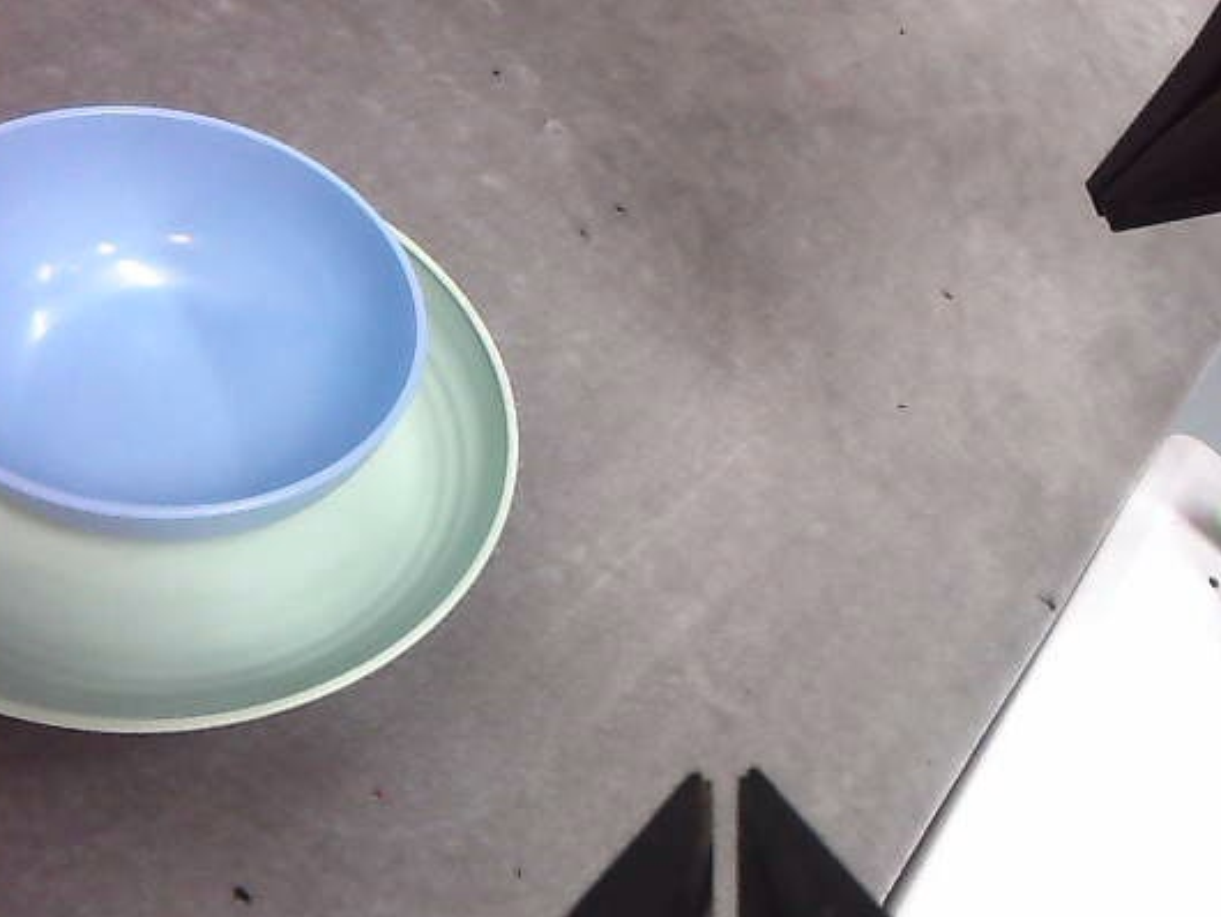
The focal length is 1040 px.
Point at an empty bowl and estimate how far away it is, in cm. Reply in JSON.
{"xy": [176, 309], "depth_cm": 30.6}
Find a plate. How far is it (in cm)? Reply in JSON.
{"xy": [275, 597], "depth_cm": 29.2}
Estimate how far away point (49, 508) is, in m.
0.261
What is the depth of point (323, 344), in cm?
31.1
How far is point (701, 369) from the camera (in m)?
0.426
